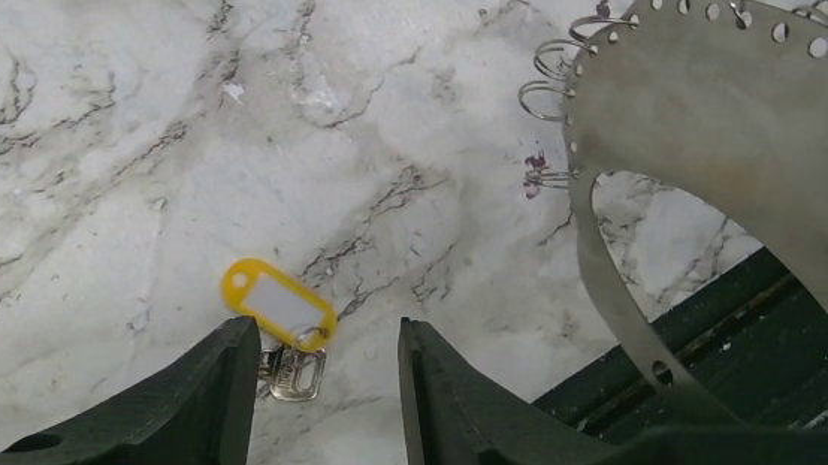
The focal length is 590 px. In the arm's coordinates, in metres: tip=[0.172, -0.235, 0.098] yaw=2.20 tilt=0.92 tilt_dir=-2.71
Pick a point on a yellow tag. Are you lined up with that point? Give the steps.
Yellow tag: pixel (262, 292)
Spot straight below the gripper: (286, 311)
Offset right in the picture ≈ -0.009 m
Offset up in the picture ≈ 0.008 m
Picture right, in the arm's axes = (cos(yaw), sin(yaw)) = (cos(2.20), sin(2.20)) = (-0.589, 0.808)
Picture up, in the arm's axes = (-sin(yaw), cos(yaw)) = (-0.808, -0.589)
Move = offset right · picture right + offset up · picture up = -0.009 · (-0.589, 0.808) + 0.008 · (-0.808, -0.589) = (-0.001, -0.012) m
Goal = tip + move = (0.172, -0.235) + (-0.001, -0.012) = (0.171, -0.247) m
Length of the move = √((-0.001)² + (-0.012)²) = 0.012 m
Lined up (within 0.02 m)? 0.012 < 0.02, so yes
